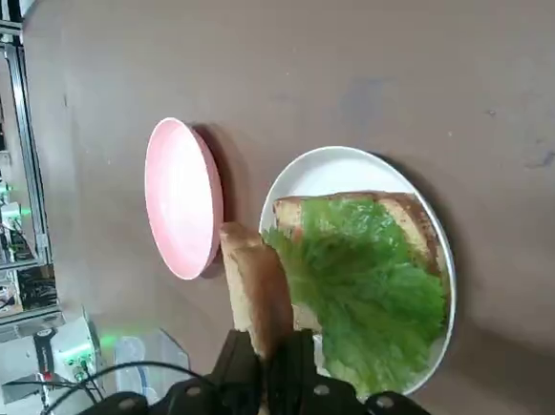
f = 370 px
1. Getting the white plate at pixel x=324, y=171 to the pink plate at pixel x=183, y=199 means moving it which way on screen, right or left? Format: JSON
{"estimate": "left"}
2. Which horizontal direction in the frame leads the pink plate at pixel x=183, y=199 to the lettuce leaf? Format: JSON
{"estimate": "right"}
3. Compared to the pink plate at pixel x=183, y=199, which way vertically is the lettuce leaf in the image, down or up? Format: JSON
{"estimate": "down"}
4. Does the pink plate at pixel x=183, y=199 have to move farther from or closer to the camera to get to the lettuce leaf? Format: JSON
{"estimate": "closer"}
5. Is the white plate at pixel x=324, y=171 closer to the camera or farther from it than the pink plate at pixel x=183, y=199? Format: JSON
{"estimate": "closer"}
